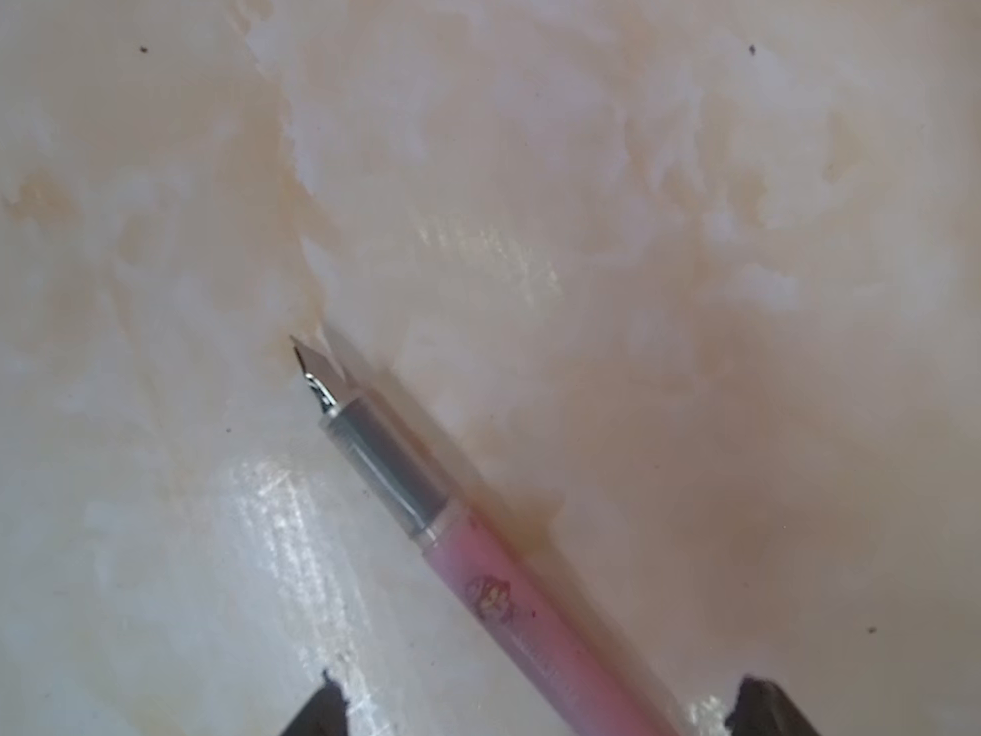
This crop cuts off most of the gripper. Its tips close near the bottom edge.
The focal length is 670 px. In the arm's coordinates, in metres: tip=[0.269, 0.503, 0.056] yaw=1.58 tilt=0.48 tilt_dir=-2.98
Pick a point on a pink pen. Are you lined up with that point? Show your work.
Pink pen: at (497, 595)
Where the gripper would land: (548, 630)
Gap right in the image ~ -0.010 m
Gap up in the image ~ 0.006 m
Image right, in the arm's axes = (cos(yaw), sin(yaw)) = (cos(1.58), sin(1.58)) = (-0.009, 1.000)
Image up, in the arm's axes = (-sin(yaw), cos(yaw)) = (-1.000, -0.009)
Move = gap right * image right + gap up * image up = -0.010 * (-0.009, 1.000) + 0.006 * (-1.000, -0.009) = (-0.006, -0.010) m
Target = tip + move = (0.269, 0.503) + (-0.006, -0.010) = (0.263, 0.493) m
Distance to move = sqrt((-0.006)**2 + (-0.010)**2) = 0.012 m
Lined up (within 0.02 m)? 0.012 < 0.02, so yes
